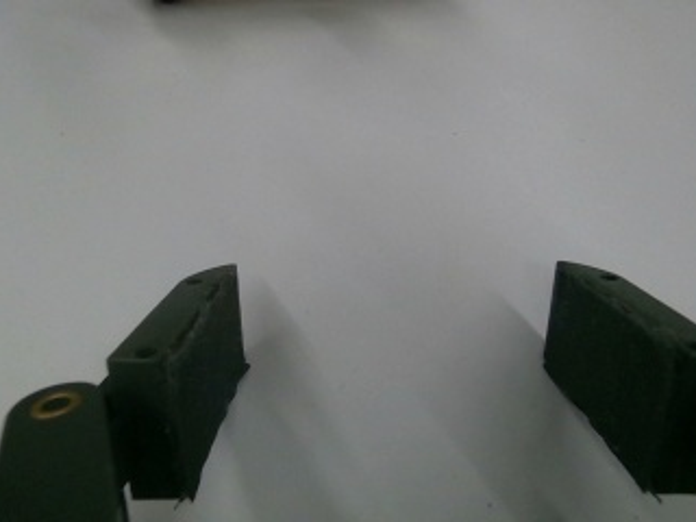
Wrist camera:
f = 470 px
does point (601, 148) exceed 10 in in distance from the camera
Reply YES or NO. NO
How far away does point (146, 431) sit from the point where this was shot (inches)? around 2.6 in
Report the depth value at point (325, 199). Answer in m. around 0.129 m
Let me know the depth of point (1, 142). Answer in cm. around 14.0 cm
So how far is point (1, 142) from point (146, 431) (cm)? around 12.2 cm
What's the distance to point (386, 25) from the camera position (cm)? around 16.5 cm
